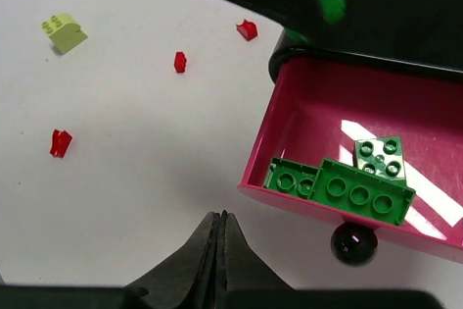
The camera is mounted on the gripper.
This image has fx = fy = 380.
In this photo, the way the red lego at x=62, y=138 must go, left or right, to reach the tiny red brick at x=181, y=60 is right.
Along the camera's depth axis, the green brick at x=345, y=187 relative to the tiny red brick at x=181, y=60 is closer.
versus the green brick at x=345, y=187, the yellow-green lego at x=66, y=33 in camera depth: farther
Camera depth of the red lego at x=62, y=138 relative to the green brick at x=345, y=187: farther.
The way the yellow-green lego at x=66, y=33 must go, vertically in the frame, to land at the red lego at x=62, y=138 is down.
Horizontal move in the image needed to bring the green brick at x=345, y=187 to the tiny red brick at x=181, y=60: left.
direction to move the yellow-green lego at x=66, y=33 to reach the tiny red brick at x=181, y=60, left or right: right
